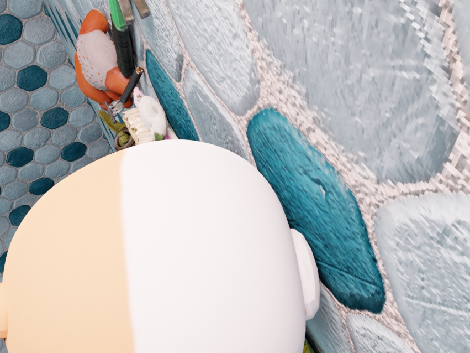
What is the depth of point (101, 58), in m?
0.856
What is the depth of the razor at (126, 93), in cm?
81.5
